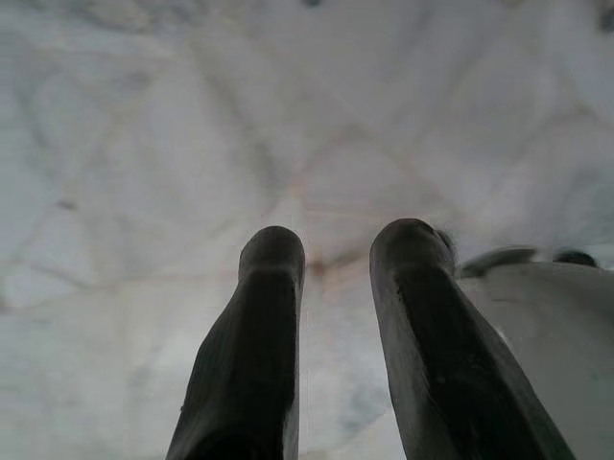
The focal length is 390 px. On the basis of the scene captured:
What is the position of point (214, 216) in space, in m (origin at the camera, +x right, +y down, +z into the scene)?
(-0.156, -0.021, 0.639)

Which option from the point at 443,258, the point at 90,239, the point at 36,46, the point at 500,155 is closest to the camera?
the point at 443,258

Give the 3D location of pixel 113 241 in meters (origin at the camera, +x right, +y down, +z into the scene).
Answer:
(-0.334, 0.022, 0.665)

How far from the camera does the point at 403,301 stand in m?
0.070

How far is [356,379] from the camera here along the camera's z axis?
636 millimetres

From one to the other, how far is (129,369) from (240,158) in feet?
1.351

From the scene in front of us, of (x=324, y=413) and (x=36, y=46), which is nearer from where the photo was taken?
(x=324, y=413)

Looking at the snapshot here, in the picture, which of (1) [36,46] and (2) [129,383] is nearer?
(2) [129,383]

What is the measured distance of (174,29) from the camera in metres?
0.635

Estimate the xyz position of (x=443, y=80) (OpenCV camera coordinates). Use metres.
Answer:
(0.202, -0.226, 0.597)

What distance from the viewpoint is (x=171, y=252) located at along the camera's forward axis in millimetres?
650

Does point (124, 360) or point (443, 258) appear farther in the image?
point (124, 360)

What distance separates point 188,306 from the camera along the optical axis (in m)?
0.653

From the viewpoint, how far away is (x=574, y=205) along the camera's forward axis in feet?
1.943

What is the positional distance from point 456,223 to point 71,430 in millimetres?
771

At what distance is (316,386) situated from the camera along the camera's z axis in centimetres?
64.2

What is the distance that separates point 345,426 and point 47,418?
1.814 ft

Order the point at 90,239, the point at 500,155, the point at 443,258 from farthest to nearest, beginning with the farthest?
the point at 90,239
the point at 500,155
the point at 443,258

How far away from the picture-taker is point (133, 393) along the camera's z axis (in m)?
0.680

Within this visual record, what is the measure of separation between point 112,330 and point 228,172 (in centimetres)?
34.1

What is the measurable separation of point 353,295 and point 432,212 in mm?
179

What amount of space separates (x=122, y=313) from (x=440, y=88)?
2.087 feet

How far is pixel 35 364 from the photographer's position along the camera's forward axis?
0.722 meters
